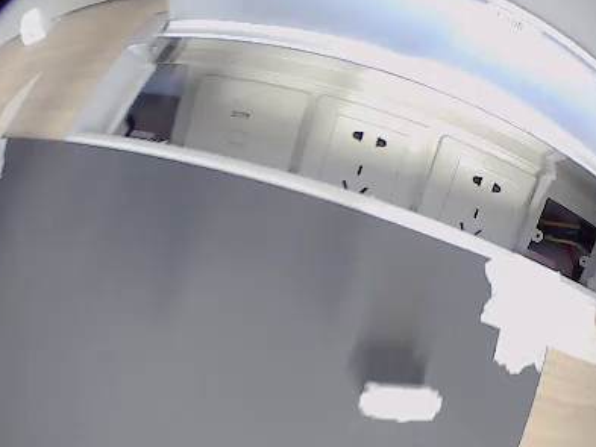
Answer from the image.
Query: What depth does the camera see the terminal at column 402, row 402 at? A rough figure will do.
Result: 6 inches
Query: Estimate the real-world distance between the point at column 337, row 246 and the terminal at column 402, row 402. A rough figure will do.
Result: 3 inches
Query: Depth to the point at column 247, row 306, please. A rough figure will do.
Result: 7 inches
Query: How much distance separates the camera from the point at column 138, row 429? A rough figure will do.
Result: 6 inches
Query: Guess how far the point at column 257, row 284 is from the lens. A rough figure will do.
Result: 7 inches
